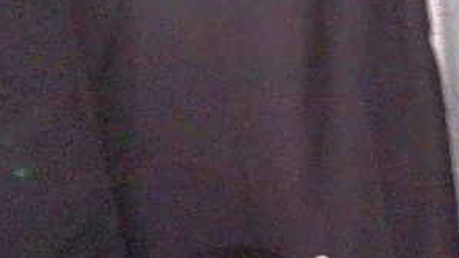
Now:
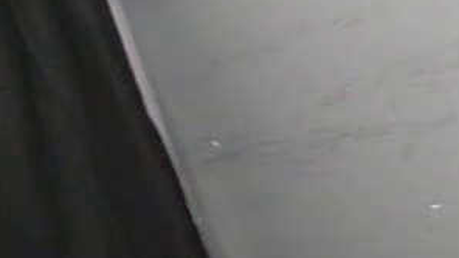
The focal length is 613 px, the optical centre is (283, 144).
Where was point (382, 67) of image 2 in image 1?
out of view
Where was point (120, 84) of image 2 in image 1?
[412, 8]
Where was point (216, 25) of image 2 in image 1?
out of view
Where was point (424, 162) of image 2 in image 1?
out of view
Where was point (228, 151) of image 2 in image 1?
out of view
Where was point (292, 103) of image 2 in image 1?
out of view
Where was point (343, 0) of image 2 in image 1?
out of view
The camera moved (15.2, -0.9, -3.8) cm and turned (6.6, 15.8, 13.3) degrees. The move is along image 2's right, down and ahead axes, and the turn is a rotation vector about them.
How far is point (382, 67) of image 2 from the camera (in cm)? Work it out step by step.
Match in image 1: out of view, so can't triangulate
Estimated depth ≈ 71.4 cm
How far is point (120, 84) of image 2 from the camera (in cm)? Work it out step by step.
Match in image 1: (412, 8)
Lens distortion: small
With the camera's turn undone = (412, 8) rotated by (-6.6, -15.8, -13.3) degrees = (216, 76)
Disparity in x = 216 − 120 = 96 px
Pixels from centre = 216 − 283 = -67 px
Depth = (focal length × move right − pixels from centre × move ahead) ÷ disparity = (613 × 15.2 − (-67) × (-3.8)) ÷ 96 = (9317.6 − 254.6) ÷ 96 = 9063 ÷ 96 = 94.4 cm
